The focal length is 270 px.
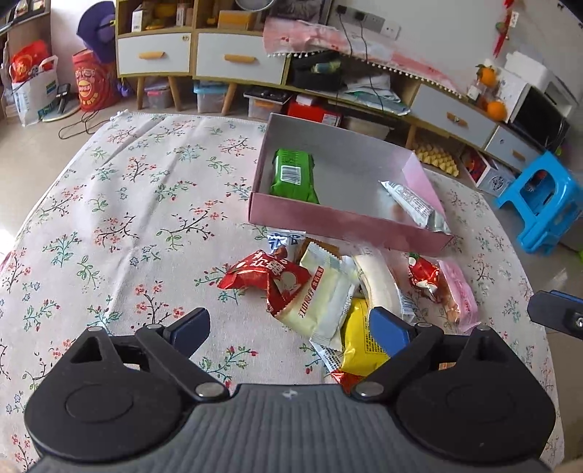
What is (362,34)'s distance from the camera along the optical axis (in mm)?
832

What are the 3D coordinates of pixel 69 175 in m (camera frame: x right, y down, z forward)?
(-0.313, -0.103, 0.283)

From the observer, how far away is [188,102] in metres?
1.07

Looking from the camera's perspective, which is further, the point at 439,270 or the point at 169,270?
the point at 439,270

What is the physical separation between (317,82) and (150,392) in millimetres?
1094

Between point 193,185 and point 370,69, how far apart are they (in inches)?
39.11

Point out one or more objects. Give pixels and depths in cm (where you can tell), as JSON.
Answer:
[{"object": "red packet", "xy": [269, 270], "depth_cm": 20.9}, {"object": "blue stool", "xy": [539, 203]}, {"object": "pink packet", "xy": [459, 291], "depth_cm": 26.3}, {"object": "green pack", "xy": [293, 177], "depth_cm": 28.2}, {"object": "floral tablecloth", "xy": [127, 218], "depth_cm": 26.5}, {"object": "pink box", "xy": [339, 222], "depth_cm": 28.1}]

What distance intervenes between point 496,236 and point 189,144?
542 millimetres

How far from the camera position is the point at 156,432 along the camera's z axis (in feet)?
0.14

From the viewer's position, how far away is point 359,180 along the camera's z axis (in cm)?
38.7

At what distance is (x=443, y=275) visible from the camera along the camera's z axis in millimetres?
278

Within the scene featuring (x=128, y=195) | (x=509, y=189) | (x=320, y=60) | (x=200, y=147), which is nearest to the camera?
(x=128, y=195)

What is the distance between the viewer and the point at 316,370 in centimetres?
20.6

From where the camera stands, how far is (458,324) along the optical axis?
0.25 meters

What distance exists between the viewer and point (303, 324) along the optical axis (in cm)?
21.0

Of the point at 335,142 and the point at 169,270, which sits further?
the point at 335,142

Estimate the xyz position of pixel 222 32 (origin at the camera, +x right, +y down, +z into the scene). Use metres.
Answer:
(-0.248, -0.803, 0.753)

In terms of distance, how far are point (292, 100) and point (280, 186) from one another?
3.025 ft
